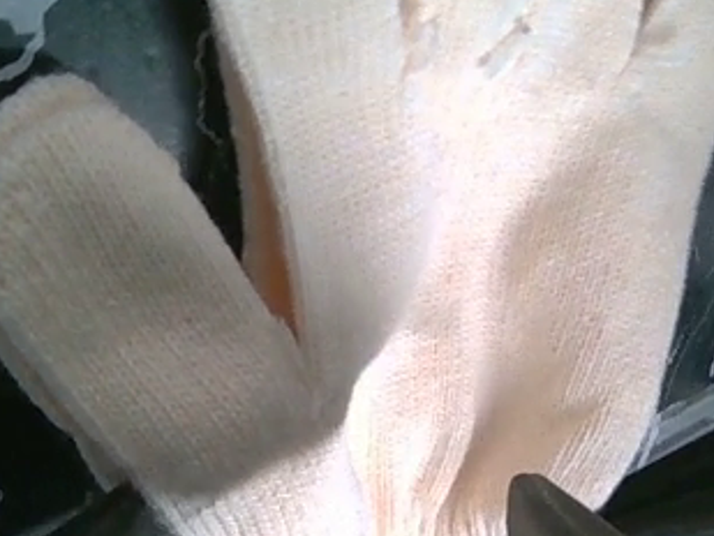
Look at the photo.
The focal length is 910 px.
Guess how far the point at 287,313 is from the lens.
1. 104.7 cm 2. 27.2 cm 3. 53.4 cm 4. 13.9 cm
4. 13.9 cm
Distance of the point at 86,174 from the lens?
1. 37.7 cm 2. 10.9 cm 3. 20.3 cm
2. 10.9 cm
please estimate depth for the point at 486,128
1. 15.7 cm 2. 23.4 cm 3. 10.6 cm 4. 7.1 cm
1. 15.7 cm
